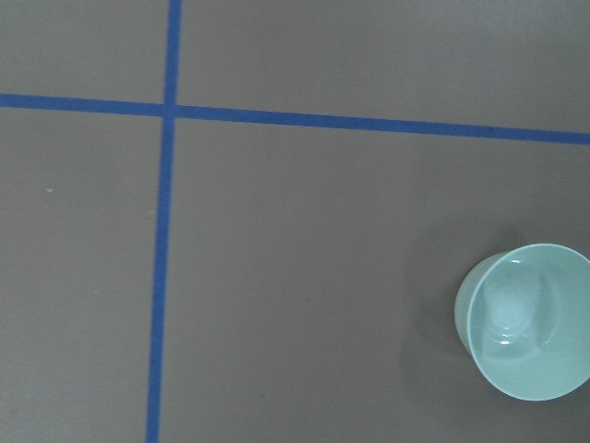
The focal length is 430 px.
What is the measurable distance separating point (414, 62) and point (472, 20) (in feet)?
0.206

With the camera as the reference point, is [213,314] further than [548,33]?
No

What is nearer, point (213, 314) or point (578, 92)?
point (213, 314)

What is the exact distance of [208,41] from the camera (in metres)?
0.339

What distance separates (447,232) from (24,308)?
344 millimetres

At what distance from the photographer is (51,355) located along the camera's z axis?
0.332 m

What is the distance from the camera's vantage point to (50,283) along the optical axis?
1.084 ft

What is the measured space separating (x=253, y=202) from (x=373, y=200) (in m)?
0.099

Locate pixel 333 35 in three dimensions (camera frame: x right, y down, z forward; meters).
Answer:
(0.031, -0.153, 0.349)

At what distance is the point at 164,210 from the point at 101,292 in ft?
0.262

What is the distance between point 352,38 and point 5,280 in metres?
0.334

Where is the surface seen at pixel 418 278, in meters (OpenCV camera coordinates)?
(0.104, 0.046, 0.359)

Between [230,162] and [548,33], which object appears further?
[548,33]

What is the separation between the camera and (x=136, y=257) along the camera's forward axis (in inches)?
13.25

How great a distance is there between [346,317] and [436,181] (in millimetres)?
136

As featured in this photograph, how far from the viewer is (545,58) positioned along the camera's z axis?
14.47 inches

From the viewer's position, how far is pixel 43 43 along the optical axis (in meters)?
0.327

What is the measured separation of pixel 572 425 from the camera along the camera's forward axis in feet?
1.246

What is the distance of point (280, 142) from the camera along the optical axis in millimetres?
346

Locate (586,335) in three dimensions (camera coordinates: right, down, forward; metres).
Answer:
(0.239, 0.092, 0.349)

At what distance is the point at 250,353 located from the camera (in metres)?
0.347
